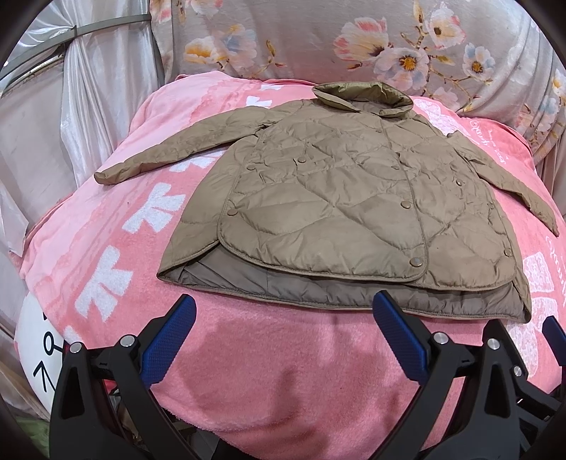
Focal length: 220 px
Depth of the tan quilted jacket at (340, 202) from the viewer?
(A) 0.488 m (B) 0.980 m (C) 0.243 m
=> C
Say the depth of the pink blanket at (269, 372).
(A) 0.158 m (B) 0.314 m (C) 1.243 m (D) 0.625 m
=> A
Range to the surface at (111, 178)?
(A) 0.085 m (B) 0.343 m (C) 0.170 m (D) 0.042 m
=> B
